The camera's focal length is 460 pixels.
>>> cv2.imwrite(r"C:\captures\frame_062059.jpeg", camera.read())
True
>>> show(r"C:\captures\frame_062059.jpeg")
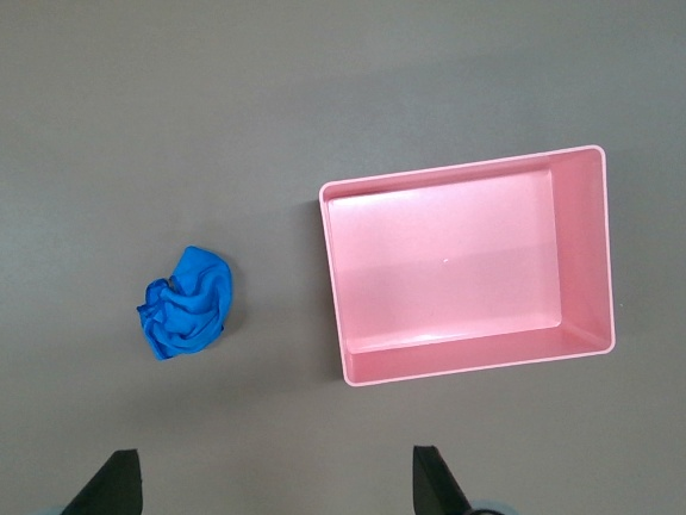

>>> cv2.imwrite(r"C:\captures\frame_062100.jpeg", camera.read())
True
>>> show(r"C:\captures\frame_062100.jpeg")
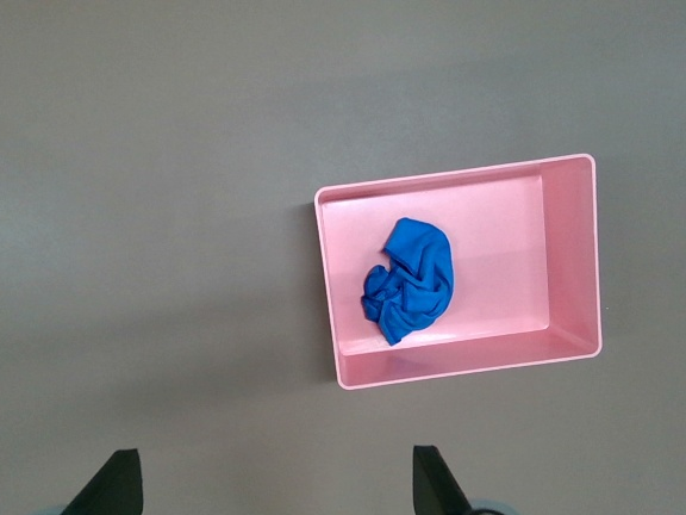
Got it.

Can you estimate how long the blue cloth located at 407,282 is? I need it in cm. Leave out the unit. 15.8
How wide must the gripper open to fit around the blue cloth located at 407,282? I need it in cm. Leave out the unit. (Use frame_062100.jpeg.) 10.6
